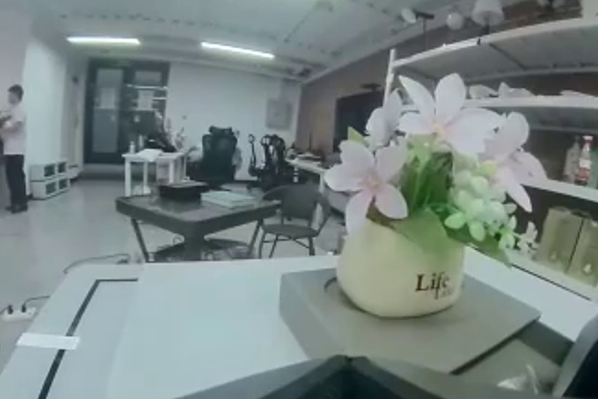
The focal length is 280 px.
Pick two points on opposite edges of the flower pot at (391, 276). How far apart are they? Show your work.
True span ≈ 12.3 cm
Opposite edges: (338, 259), (461, 291)
Apparent span = √((461 - 338)² + (291 - 259)²) = 127 px
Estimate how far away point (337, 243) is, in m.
2.668
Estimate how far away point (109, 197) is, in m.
3.610
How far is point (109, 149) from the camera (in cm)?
464.3
